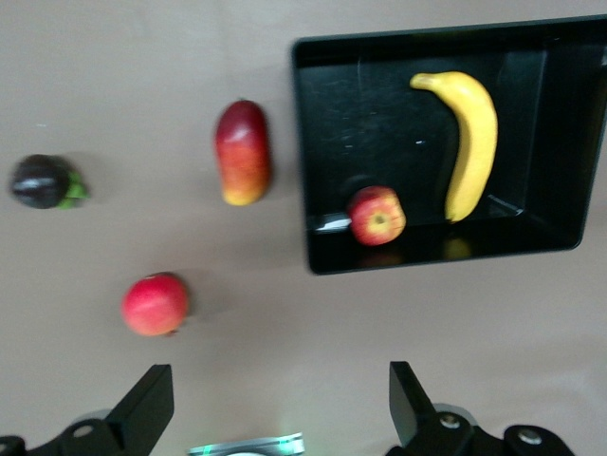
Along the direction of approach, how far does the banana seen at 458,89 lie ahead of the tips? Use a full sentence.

The fingertips would come level with the banana seen at 458,89 after a forward move of 272 mm.

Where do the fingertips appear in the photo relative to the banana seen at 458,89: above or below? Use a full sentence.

In the photo, the fingertips are below the banana seen at 458,89.

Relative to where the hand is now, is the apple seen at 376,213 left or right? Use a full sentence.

Horizontally, the apple seen at 376,213 is offset from the gripper to the right.

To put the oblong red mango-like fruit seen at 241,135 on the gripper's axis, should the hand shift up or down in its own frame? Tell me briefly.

Shift up.

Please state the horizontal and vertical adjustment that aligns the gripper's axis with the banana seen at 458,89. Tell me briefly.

Go 184 mm to the right and 202 mm up.

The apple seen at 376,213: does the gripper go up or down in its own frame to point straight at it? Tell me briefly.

Go up.

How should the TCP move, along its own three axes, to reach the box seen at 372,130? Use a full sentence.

Shift 92 mm to the right, 162 mm up and 309 mm forward.

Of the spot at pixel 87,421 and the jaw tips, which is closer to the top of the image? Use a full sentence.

The jaw tips are closer to the top edge than the spot at pixel 87,421.

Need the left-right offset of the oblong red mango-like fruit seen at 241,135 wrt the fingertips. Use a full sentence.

The arm's lateral step to align the jaws with the oblong red mango-like fruit seen at 241,135 is 60 mm to the left.

